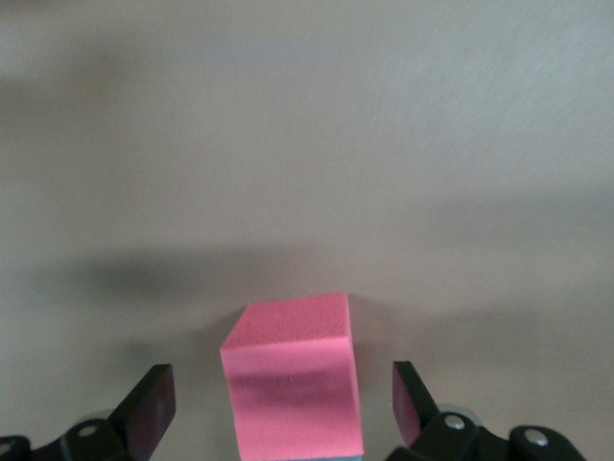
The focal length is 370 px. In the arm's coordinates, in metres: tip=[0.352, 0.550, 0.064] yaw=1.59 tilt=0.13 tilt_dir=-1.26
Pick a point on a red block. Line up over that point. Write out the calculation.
Red block: pixel (293, 375)
Where the gripper would land: (284, 367)
Gap right in the picture ≈ 0.004 m
Gap up in the picture ≈ 0.000 m
Picture right, in the arm's axes = (cos(yaw), sin(yaw)) = (cos(1.59), sin(1.59)) = (-0.019, 1.000)
Picture up, in the arm's axes = (-sin(yaw), cos(yaw)) = (-1.000, -0.019)
Move = gap right × picture right + gap up × picture up = 0.004 × (-0.019, 1.000) + 0.000 × (-1.000, -0.019) = (0.000, 0.004) m
Goal = tip + move = (0.352, 0.550) + (0.000, 0.004) = (0.352, 0.554) m
Length of the move = √(0.000² + 0.004²) = 0.004 m
Lined up to begin with (within 0.02 m)? 0.004 < 0.02, so yes
